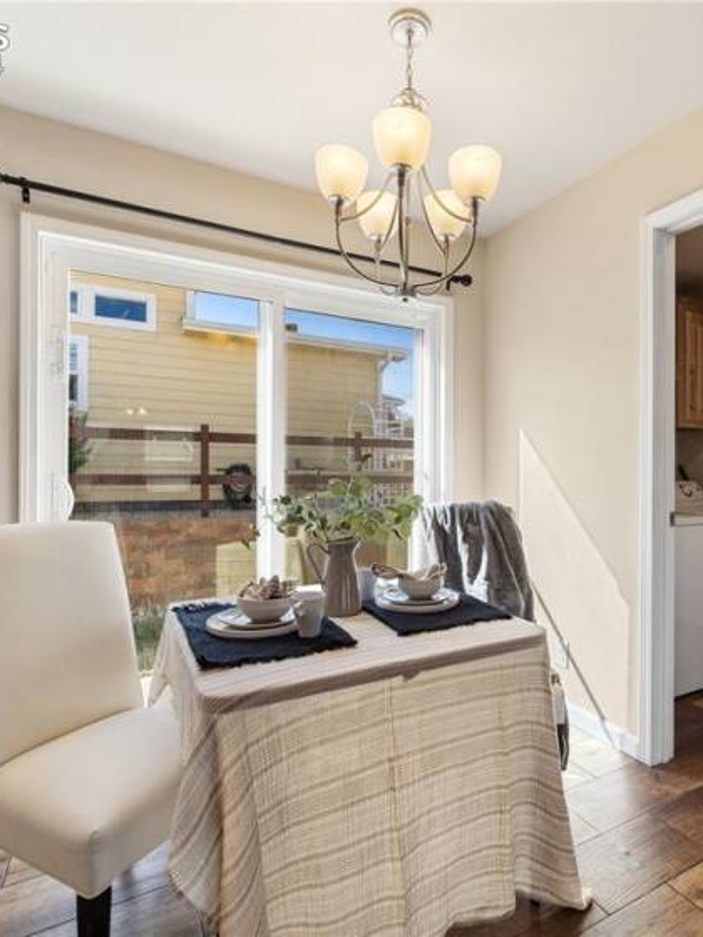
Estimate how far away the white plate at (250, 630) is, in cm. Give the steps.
Edges: (205, 622), (297, 626)
True size ≈ 22.9 cm
Apparent size = √((297 - 205)² + (626 - 622)²) = 92 px
Focal length ≈ 550 px
Distance from the camera = focal length · true size / apparent size = 550 · 22.9 / 92 = 136.9 cm
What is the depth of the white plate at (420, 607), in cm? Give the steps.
Edges: (375, 603), (459, 600)
True size ≈ 24.1 cm
Apparent size = √((459 - 375)² + (603 - 600)²) = 84 px
Distance from the camera = focal length · true size / apparent size = 550 · 24.1 / 84 = 157.8 cm
